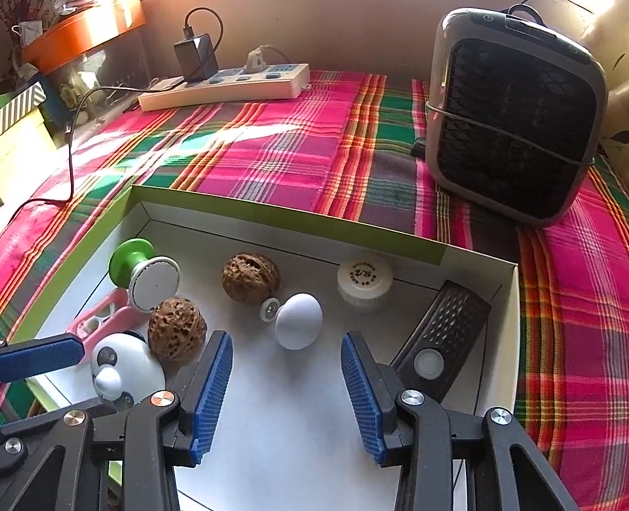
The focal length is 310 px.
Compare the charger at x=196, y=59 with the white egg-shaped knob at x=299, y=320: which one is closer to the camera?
The white egg-shaped knob
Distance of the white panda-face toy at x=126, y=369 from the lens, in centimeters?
11.4 centimetres
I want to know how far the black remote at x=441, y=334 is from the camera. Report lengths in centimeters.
11.9 centimetres
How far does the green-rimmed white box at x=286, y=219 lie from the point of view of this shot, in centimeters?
15.9 centimetres
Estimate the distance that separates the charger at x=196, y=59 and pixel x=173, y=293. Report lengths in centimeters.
34.1 centimetres
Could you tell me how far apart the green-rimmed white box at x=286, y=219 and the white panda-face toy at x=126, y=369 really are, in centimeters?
10.9 centimetres
